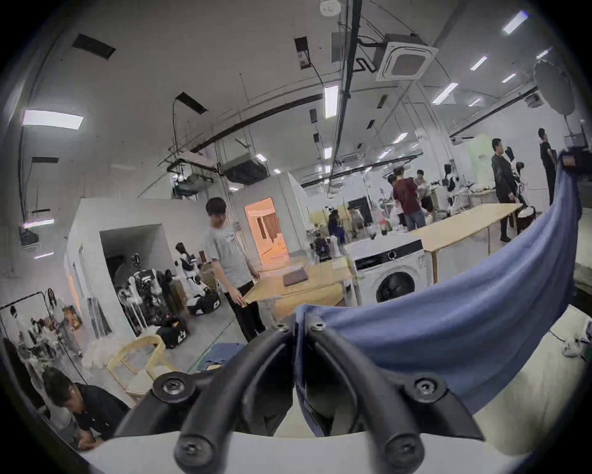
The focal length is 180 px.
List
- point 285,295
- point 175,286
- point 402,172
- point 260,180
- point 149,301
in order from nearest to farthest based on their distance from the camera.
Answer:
point 285,295
point 149,301
point 402,172
point 175,286
point 260,180

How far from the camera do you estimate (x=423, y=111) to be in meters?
4.075

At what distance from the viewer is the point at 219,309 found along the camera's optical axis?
3.240 meters

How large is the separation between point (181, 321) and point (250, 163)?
4392 mm

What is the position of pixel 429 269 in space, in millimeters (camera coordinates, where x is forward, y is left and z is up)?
(1199, -1135, -271)

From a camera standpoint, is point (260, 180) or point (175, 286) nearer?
point (175, 286)

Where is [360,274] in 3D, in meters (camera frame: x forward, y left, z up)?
(1.226, -0.477, -0.275)

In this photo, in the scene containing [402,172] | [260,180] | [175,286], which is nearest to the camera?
[402,172]

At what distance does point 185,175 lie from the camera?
4531 millimetres

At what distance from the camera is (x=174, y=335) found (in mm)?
1957

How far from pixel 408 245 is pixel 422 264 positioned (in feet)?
0.693

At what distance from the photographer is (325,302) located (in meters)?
1.561

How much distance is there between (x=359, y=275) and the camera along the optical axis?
4.031ft

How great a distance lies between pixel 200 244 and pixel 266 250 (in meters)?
2.532

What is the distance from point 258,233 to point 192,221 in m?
2.547

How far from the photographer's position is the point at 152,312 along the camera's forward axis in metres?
1.974

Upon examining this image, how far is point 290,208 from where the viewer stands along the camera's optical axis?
6.172 m

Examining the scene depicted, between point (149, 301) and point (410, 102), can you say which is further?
point (410, 102)

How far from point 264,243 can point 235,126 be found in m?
4.404

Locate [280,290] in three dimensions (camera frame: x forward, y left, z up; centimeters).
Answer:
(142.6, 13.1, -44.1)

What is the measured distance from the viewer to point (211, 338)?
2107 millimetres

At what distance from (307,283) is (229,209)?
553.9 centimetres

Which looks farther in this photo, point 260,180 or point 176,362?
point 260,180
